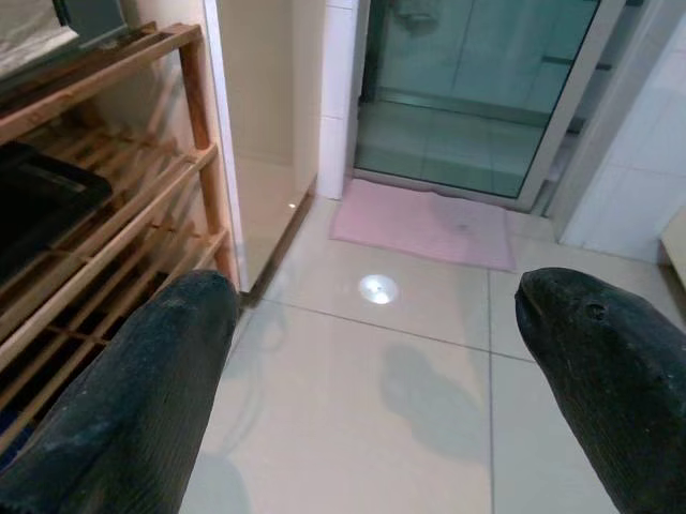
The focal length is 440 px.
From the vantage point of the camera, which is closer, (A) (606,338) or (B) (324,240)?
(A) (606,338)

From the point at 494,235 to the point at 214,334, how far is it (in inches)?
49.43

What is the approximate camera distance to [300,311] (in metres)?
1.010

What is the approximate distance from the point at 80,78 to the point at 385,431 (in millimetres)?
734

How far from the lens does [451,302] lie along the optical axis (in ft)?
3.445

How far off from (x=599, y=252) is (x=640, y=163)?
281mm

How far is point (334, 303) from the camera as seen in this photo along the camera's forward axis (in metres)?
1.029

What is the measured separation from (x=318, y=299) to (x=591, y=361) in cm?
97.3

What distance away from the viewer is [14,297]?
0.461 m

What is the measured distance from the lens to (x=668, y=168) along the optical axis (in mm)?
1008

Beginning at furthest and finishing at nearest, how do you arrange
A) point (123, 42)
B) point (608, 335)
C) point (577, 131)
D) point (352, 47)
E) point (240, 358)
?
point (577, 131)
point (352, 47)
point (240, 358)
point (123, 42)
point (608, 335)

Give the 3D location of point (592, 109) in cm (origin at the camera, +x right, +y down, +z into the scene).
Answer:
(66.5, -38.8, 112.7)

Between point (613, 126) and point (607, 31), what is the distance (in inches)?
8.77

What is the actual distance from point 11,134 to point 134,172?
30.8 cm

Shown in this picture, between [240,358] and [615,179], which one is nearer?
[240,358]

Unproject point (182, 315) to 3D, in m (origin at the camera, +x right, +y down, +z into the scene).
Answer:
(-0.028, 0.010, 0.073)

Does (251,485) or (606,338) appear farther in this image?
(251,485)

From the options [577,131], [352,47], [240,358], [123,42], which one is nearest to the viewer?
[123,42]

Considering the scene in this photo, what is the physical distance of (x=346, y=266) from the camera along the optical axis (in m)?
1.127

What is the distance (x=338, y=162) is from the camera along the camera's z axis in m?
1.250

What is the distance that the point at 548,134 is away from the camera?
1.175 m

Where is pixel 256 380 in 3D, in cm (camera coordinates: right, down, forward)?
(-17.7, 25.9, 87.7)

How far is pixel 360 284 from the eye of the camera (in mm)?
1080
